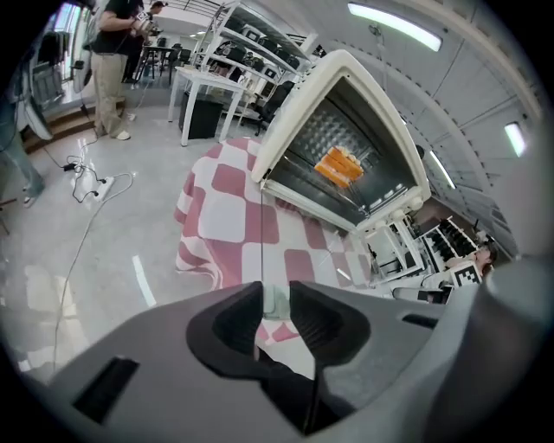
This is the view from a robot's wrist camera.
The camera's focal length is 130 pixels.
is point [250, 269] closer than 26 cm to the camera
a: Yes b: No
a
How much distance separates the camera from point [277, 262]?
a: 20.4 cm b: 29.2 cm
a
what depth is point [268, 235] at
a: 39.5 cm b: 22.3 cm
b
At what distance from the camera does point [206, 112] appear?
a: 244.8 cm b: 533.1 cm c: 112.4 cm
c
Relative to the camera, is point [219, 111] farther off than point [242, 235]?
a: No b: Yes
b
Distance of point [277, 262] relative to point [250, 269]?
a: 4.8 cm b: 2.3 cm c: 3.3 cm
a
